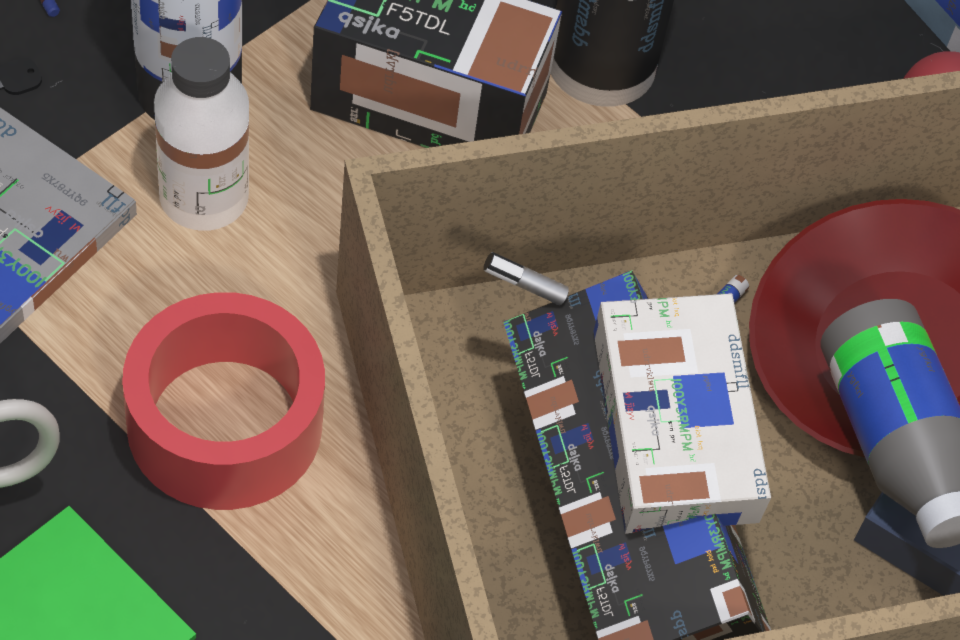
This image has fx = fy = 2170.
checking depth order, pixel <575, 61> or the box seen at <680, 411> nearer the camera?
the box seen at <680, 411>
Judge whether the battery seen at <526, 278> lies more than 20 inches away from the camera.
yes
Estimate how far from the lens the bottle seen at <202, 137> is.
approx. 44.6 inches
Please compute the straight-line distance between the box seen at <680, 411> and the battery seen at <526, 278>.
approx. 4.3 inches
What is the true 3D distance from the bottle seen at <202, 137> to pixel <847, 212>?
approx. 13.8 inches
Compute the depth of pixel <808, 562> in camera coordinates.
approx. 44.2 inches
what depth is pixel <271, 412> at
approx. 45.0 inches
